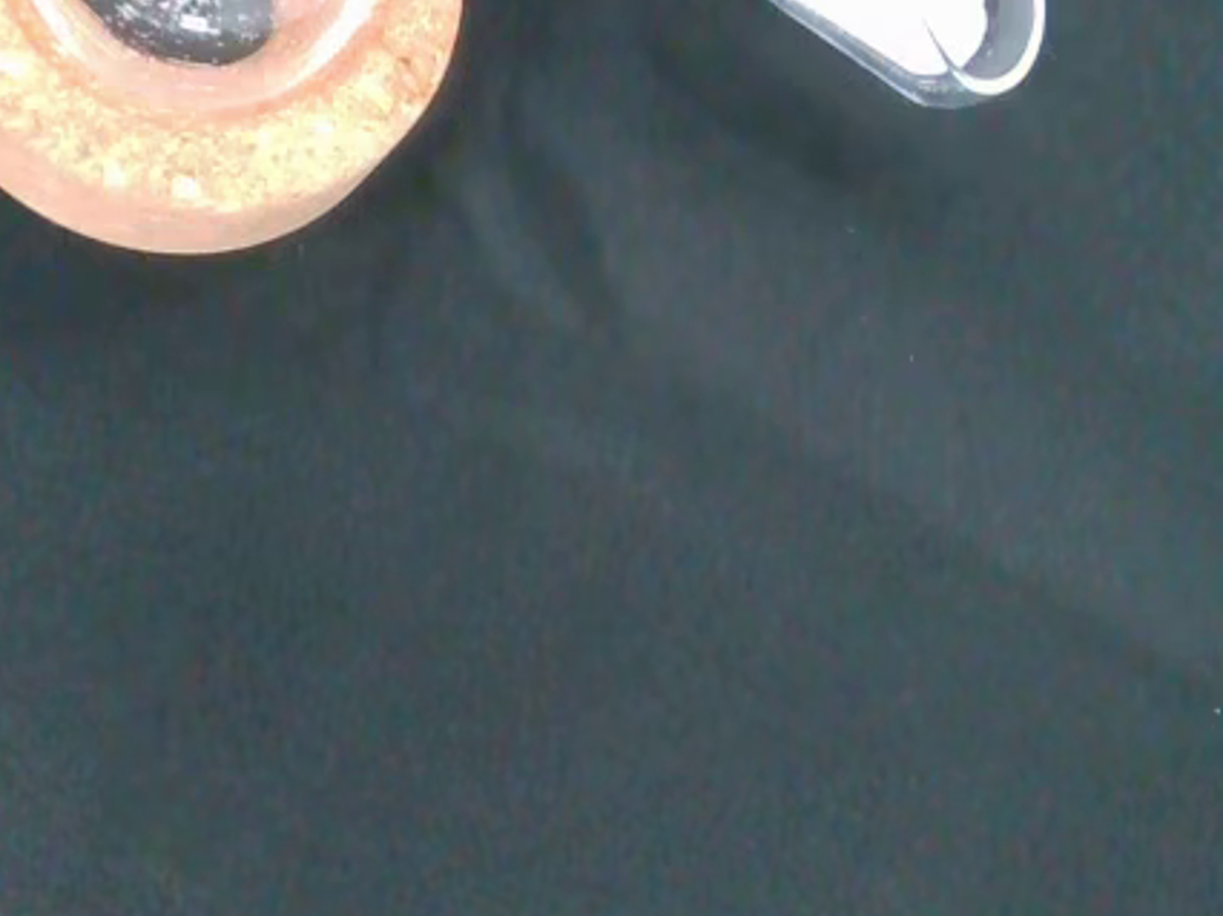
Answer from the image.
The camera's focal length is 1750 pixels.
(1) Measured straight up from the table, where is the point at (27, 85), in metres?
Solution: The point at (27, 85) is 0.027m above the table.
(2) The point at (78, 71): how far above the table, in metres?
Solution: Measured up from the table, the point at (78, 71) is at 0.027m.
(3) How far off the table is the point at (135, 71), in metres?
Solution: The point at (135, 71) is 0.028m above the table.
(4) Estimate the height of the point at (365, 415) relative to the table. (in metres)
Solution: The point at (365, 415) is 0.000m above the table.
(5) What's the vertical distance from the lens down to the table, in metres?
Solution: The lens's height over the table is 0.267m.
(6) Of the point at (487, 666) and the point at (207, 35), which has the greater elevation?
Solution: Of the point at (487, 666) and the point at (207, 35), the point at (207, 35) is higher.
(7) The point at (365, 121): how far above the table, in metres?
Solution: Measured up from the table, the point at (365, 121) is at 0.029m.
